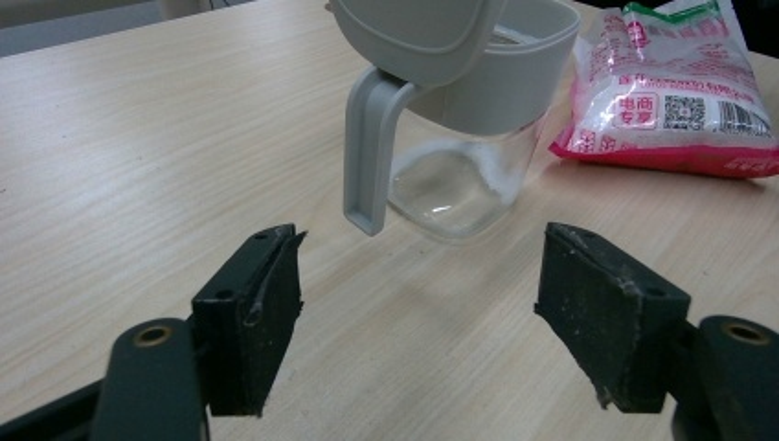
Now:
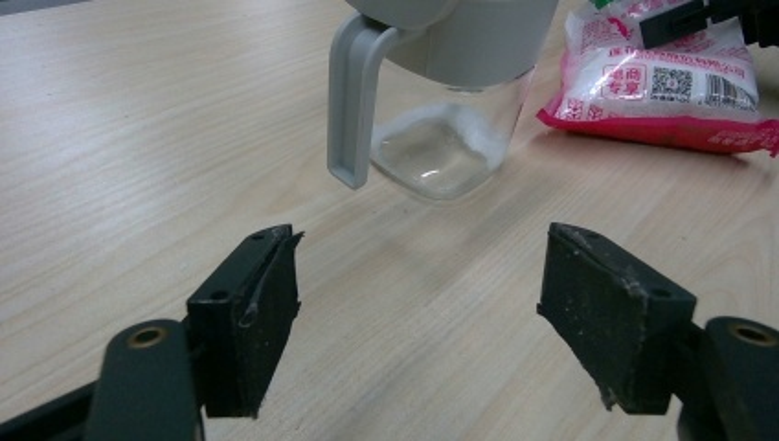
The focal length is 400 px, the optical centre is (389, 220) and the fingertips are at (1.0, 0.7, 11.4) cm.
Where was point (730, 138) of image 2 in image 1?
[747, 164]
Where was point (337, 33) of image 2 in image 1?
[354, 86]
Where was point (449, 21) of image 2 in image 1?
[465, 73]
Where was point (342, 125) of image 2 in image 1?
[359, 175]
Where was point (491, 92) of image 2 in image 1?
[505, 138]
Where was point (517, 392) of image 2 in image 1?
out of view
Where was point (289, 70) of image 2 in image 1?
[299, 103]
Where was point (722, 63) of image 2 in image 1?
[733, 89]
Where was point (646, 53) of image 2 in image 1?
[656, 81]
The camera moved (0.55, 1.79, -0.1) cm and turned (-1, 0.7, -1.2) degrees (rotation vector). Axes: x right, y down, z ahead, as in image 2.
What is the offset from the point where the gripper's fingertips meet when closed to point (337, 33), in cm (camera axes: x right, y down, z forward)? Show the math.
Match in image 1: (354, 86)
Lens distortion: small
Corrected for the turn = (354, 86) rotated by (1, -0.7, 1.2) degrees = (352, 77)
Parallax in y = 77 - 33 = 44 px
Pixels from centre = 77 - 220 = -143 px
Depth = (focal length · move down - pixels from centre · move ahead) / parallax = (400 · 1.79 - (-143) · (-0.1)) / 44 = (716 - 14.3) / 44 = 701.7 / 44 = 15.9 cm
Right of the camera = (x - centre x) · depth / focal length = (337 - 389) · 15.9 / 400 = -2.1 cm
Down from the camera = (y - centre y) · depth / focal length = (33 - 220) · 15.9 / 400 = -7.4 cm
Offset = (right, down, depth) - fingertips = (-2.1, -7.4, 15.9) - (1.0, 0.7, 11.4) = (-3.1, -8.1, 4.5) cm
Between the fingers? no
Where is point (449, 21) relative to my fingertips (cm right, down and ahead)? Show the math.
Match in image 1: (465, 73)
Lens distortion: small
Corrected for the turn = (465, 73) rotated by (1, -0.7, 1.2) degrees = (464, 67)
Parallax in y = 67 - 21 = 46 px
Pixels from centre = 67 - 220 = -153 px
Depth = (focal length · move down - pixels from centre · move ahead) / parallax = (400 · 1.79 - (-153) · (-0.1)) / 46 = (716 - 15.3) / 46 = 700.7 / 46 = 15.2 cm
Right of the camera = (x - centre x) · depth / focal length = (449 - 389) · 15.2 / 400 = 2.3 cm
Down from the camera = (y - centre y) · depth / focal length = (21 - 220) · 15.2 / 400 = -7.6 cm
Offset = (right, down, depth) - fingertips = (2.3, -7.6, 15.2) - (1.0, 0.7, 11.4) = (1.3, -8.3, 3.8) cm
Between the fingers? no
